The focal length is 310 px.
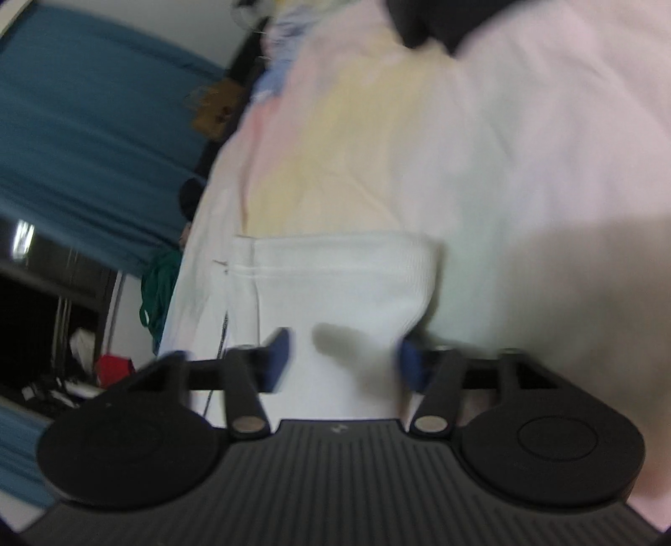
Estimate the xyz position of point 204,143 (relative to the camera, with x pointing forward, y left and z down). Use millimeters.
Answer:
(1647, 822, -715)

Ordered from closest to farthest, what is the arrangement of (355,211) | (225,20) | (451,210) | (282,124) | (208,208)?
(451,210) < (355,211) < (282,124) < (208,208) < (225,20)

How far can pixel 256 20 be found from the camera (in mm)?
1203

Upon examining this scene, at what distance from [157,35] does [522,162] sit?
7.362 ft

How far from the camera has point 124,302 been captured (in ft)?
4.890

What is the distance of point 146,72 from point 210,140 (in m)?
0.677

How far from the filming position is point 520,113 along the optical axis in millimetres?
138

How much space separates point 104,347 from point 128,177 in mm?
1011

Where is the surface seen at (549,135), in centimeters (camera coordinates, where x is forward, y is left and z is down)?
(12.2, -10.5, -6.4)

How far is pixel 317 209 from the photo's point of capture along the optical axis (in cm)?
29.0

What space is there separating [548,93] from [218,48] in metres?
2.033

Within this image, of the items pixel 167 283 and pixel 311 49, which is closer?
pixel 311 49

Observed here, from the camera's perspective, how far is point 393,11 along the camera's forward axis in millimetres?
220

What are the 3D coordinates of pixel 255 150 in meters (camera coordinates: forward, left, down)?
(0.507, 0.150, -0.196)

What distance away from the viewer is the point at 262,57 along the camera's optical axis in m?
1.071

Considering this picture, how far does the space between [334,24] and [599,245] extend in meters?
0.513

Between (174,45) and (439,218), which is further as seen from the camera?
(174,45)

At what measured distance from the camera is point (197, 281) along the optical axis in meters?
0.537

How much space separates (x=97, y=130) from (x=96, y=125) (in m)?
0.039

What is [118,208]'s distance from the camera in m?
1.384

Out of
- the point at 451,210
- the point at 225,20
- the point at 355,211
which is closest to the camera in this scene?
the point at 451,210

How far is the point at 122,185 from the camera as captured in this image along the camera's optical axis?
1.391 metres

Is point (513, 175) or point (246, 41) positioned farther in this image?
point (246, 41)
